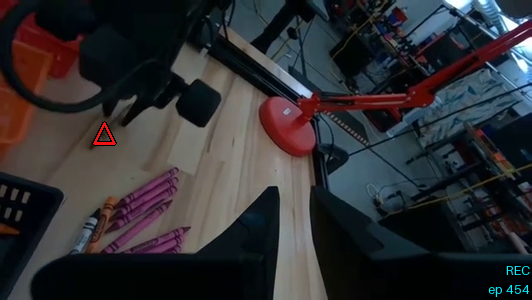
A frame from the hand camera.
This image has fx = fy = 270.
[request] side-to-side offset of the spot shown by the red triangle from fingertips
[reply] 20.3 centimetres to the left
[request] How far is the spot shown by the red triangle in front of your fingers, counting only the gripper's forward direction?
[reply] 20.3 centimetres
